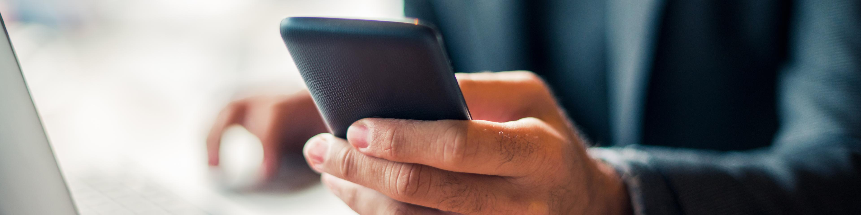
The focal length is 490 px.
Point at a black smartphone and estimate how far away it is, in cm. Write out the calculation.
Location: (374, 70)
Endpoints: (284, 41), (462, 95)
Size in the image = √((462 − 284)² + (95 − 41)²) = 186 px
True size ≈ 7.8 cm
Depth = focal length × true size / size in the image = 490 × 7.8 / 186 = 20.5 cm
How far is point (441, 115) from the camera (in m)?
0.222
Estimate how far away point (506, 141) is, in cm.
22.0
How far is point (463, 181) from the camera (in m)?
0.238
